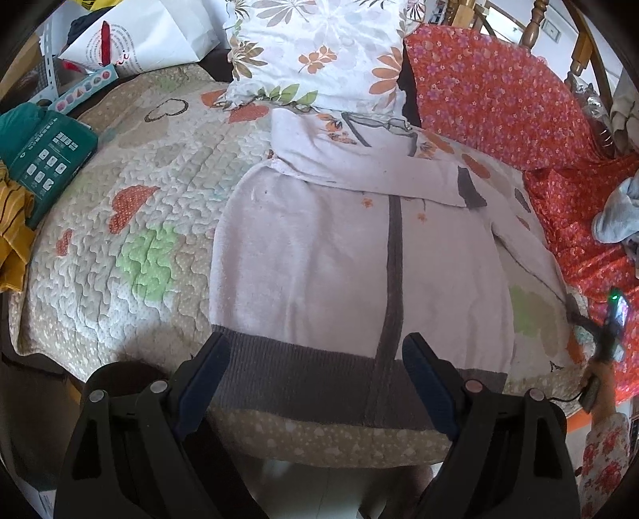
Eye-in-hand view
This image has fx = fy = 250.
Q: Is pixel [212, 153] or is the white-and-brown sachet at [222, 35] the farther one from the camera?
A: No white-and-brown sachet in view.
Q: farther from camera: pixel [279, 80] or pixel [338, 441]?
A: pixel [279, 80]
